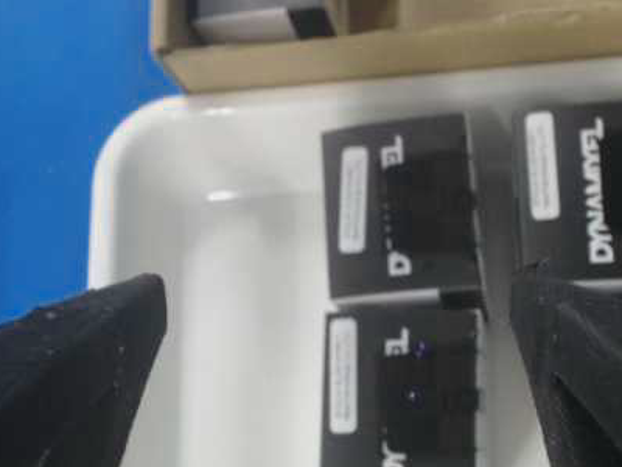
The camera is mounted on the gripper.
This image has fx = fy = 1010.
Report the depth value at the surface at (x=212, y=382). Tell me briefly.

From where the picture was taken, the surface at (x=212, y=382) is about 0.368 m away.

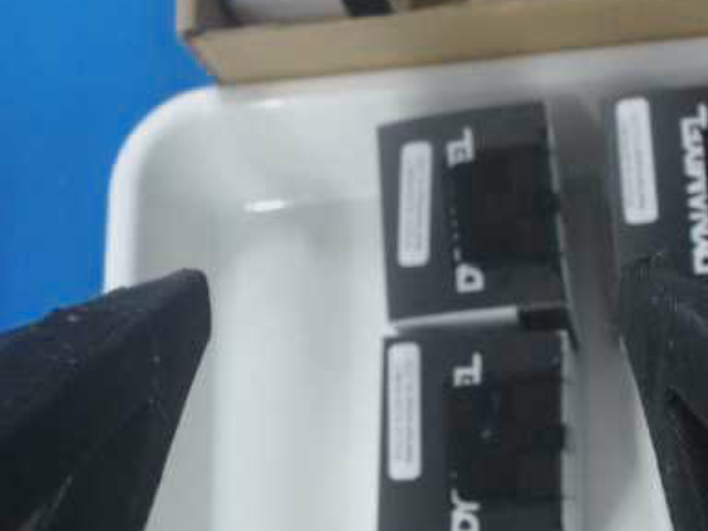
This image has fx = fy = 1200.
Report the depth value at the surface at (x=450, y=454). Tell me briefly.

From where the picture was taken, the surface at (x=450, y=454) is about 0.299 m away.

